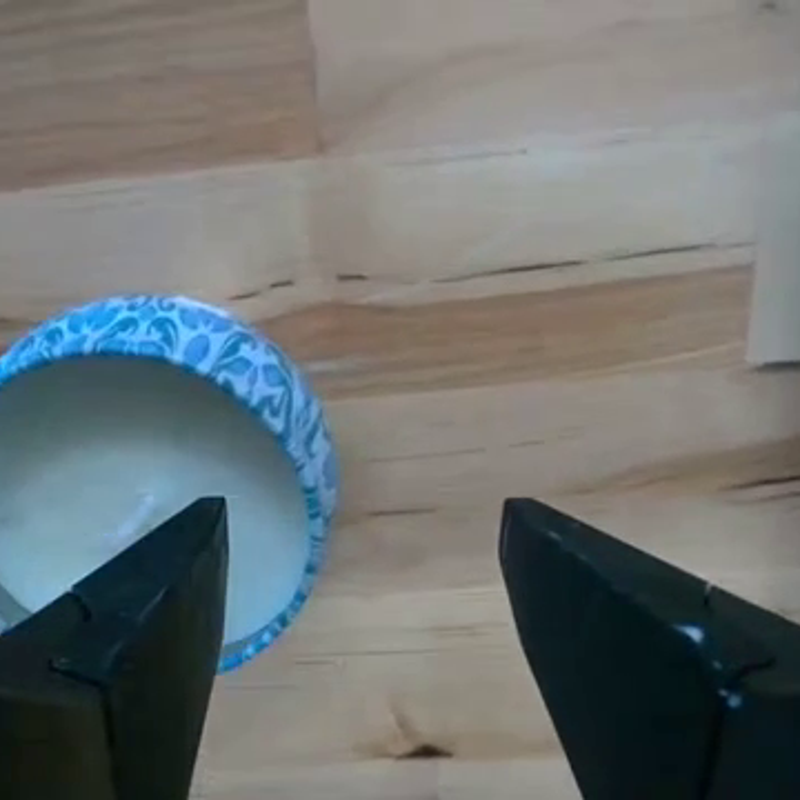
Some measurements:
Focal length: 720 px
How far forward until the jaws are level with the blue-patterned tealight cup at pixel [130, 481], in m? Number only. 0.006
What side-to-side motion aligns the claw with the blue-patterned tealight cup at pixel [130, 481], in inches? left 1.5
